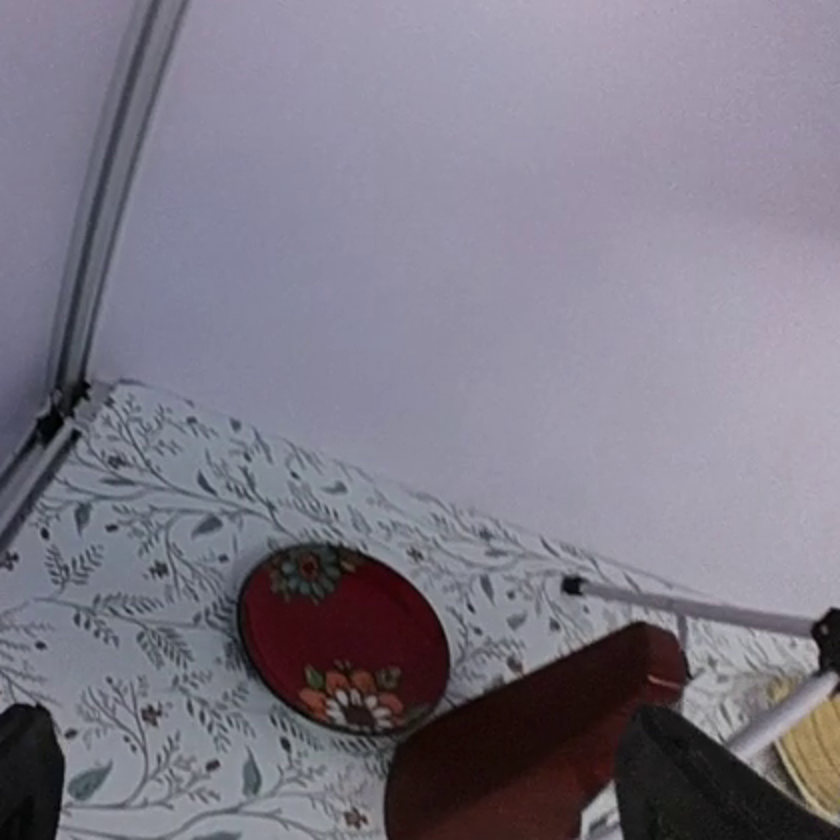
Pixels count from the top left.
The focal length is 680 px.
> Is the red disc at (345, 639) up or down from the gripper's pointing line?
down
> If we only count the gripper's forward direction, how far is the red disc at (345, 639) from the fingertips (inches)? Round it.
11in
